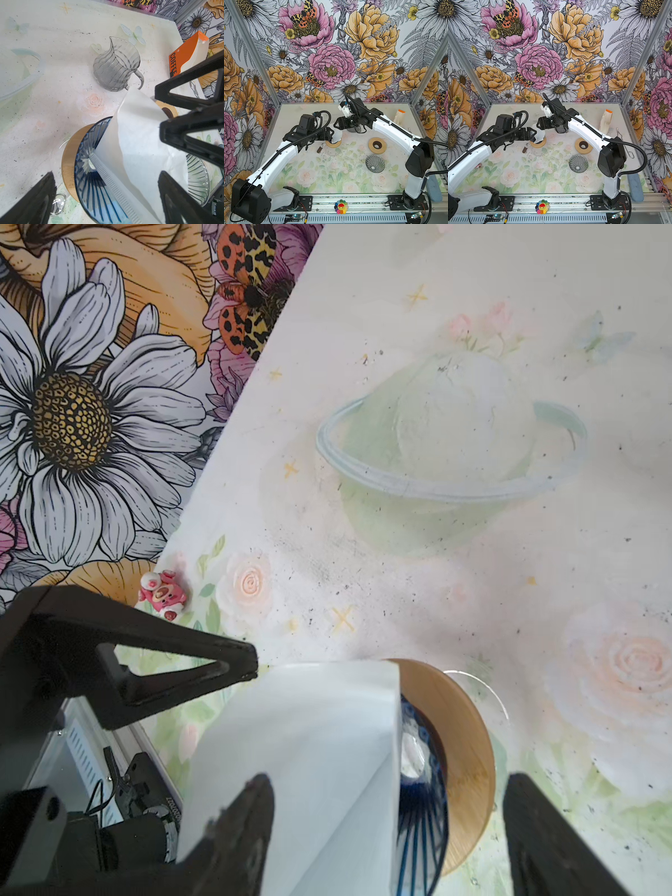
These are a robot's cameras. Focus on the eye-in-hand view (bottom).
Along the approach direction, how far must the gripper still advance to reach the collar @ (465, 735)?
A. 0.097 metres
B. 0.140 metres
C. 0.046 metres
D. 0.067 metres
D
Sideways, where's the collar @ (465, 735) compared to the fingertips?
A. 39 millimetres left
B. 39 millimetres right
B
